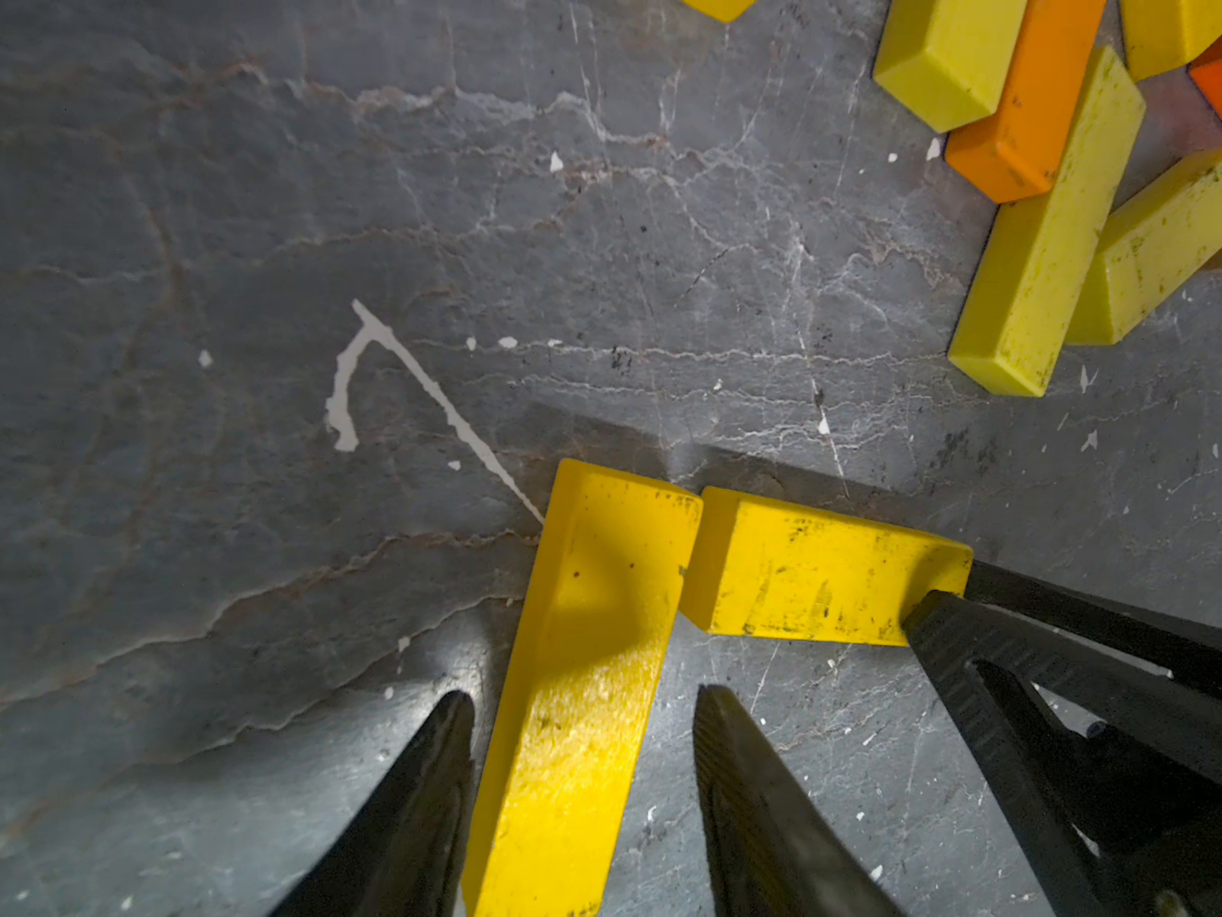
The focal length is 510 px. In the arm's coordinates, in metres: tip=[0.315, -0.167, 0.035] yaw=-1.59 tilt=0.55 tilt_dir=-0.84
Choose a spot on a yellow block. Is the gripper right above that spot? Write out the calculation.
Yellow block: at (593, 604)
Spot straight below the gripper: (570, 705)
Gap right in the image ~ 0.005 m
Gap up in the image ~ 0.019 m
Image right, in the arm's axes = (cos(yaw), sin(yaw)) = (cos(-1.59), sin(-1.59)) = (-0.019, -1.000)
Image up, in the arm's axes = (-sin(yaw), cos(yaw)) = (1.000, -0.019)
Move = gap right * image right + gap up * image up = 0.005 * (-0.019, -1.000) + 0.019 * (1.000, -0.019) = (0.019, -0.005) m
Goal = tip + move = (0.315, -0.167) + (0.019, -0.005) = (0.334, -0.172) m
Distance to move = sqrt(0.019**2 + (-0.005)**2) = 0.01965 m
Lined up (within 0.02 m)? 0.01965 < 0.02, so yes
